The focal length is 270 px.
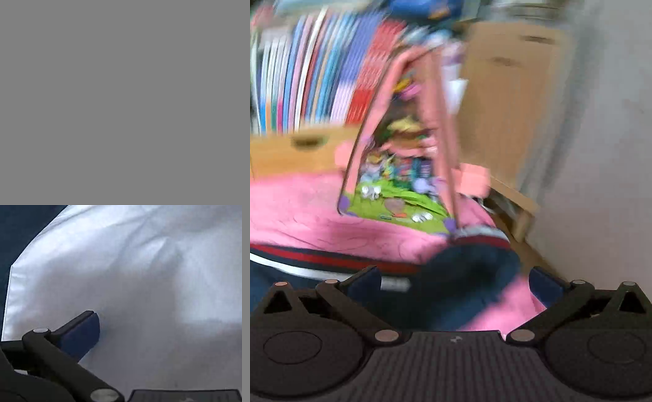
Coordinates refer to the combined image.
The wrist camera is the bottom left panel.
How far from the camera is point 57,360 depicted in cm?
8.7

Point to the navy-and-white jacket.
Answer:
(187, 240)

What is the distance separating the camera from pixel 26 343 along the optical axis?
97mm

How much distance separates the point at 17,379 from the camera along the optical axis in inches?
2.86

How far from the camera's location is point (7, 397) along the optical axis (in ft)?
0.215

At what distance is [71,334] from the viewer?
0.120 meters

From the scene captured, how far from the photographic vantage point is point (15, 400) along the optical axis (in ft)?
0.212

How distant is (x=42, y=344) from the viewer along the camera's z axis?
9.7cm
